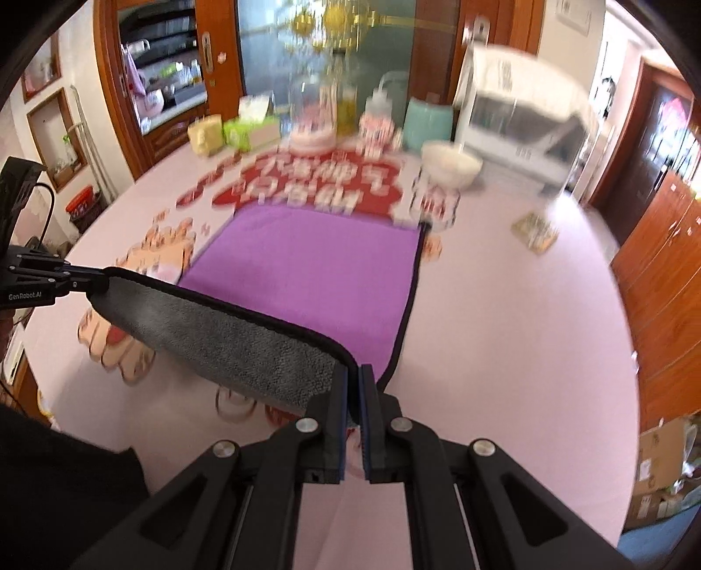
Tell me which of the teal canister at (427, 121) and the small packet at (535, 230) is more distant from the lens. the teal canister
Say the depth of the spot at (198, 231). 36.9 cm
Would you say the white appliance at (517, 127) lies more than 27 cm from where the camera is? yep
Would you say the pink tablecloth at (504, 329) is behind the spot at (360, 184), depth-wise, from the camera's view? nope
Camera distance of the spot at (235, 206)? 40.3 cm
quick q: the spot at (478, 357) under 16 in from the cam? yep
